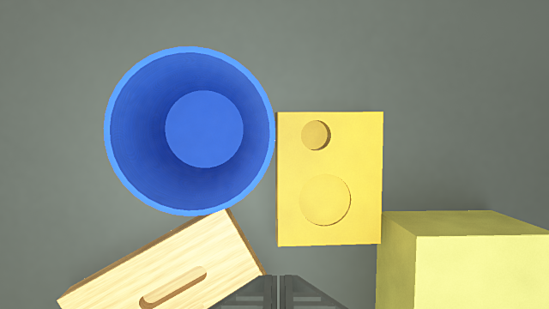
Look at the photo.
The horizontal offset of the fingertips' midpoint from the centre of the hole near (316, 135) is 57mm.
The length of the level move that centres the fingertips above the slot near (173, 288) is 89mm.
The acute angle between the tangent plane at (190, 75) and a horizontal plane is 81 deg.
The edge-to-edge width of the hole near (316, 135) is 21mm.
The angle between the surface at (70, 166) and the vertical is 90 deg.
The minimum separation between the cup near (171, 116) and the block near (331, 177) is 17mm.
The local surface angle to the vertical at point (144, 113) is 9 deg.
